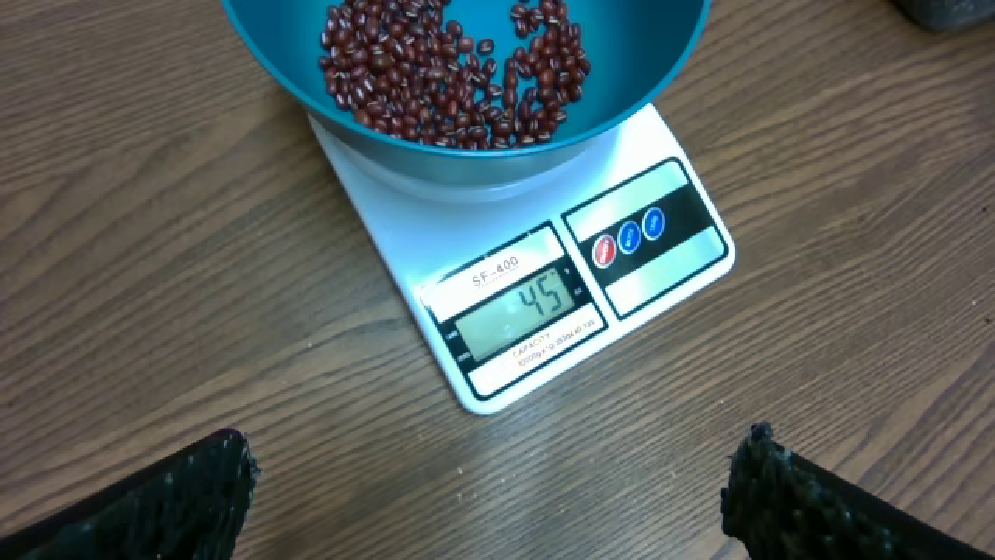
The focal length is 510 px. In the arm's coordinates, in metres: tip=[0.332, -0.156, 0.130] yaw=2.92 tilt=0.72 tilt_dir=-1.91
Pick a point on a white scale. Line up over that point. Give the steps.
White scale: pixel (544, 262)
Where the gripper would land: (465, 435)
Offset right in the image ≈ 0.033 m
Offset up in the image ≈ 0.076 m
Image right, in the arm's axes = (cos(yaw), sin(yaw)) = (cos(2.92), sin(2.92)) = (-0.976, 0.220)
Image up, in the arm's axes = (-sin(yaw), cos(yaw)) = (-0.220, -0.976)
Move = offset right × image right + offset up × image up = 0.033 × (-0.976, 0.220) + 0.076 × (-0.220, -0.976) = (-0.049, -0.067) m
New position = tip + move = (0.332, -0.156) + (-0.049, -0.067) = (0.283, -0.223) m
Length of the move = √((-0.049)² + (-0.067)²) = 0.083 m
Already lined up (within 0.02 m)? 0.083 ≥ 0.02, so no
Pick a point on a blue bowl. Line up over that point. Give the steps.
Blue bowl: pixel (641, 36)
Where the gripper would land: (465, 435)
Offset right in the image ≈ 0.066 m
Offset up in the image ≈ 0.161 m
Image right, in the arm's axes = (cos(yaw), sin(yaw)) = (cos(2.92), sin(2.92)) = (-0.976, 0.220)
Image up, in the arm's axes = (-sin(yaw), cos(yaw)) = (-0.220, -0.976)
Move = offset right × image right + offset up × image up = 0.066 × (-0.976, 0.220) + 0.161 × (-0.220, -0.976) = (-0.100, -0.143) m
New position = tip + move = (0.332, -0.156) + (-0.100, -0.143) = (0.232, -0.299) m
Length of the move = √((-0.100)² + (-0.143)²) = 0.174 m
Already lined up (within 0.02 m)? 0.174 ≥ 0.02, so no
